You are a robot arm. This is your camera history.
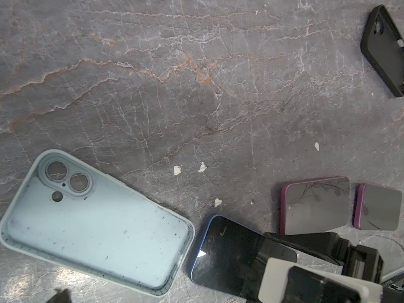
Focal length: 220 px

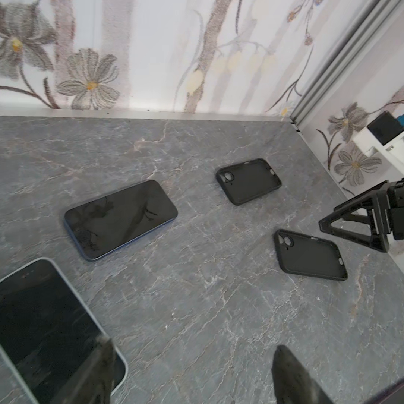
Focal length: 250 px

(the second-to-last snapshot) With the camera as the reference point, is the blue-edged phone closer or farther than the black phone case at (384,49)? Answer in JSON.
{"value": "closer"}
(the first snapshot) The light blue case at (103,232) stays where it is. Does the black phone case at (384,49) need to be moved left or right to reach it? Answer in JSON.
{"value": "left"}
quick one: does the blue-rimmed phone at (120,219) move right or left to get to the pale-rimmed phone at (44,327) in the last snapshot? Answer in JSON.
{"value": "left"}
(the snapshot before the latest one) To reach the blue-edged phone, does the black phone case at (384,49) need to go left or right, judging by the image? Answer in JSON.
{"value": "left"}
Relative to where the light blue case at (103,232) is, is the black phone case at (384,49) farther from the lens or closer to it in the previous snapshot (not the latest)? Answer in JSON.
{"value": "farther"}
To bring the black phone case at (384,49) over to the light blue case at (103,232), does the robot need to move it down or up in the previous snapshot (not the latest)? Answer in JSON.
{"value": "down"}
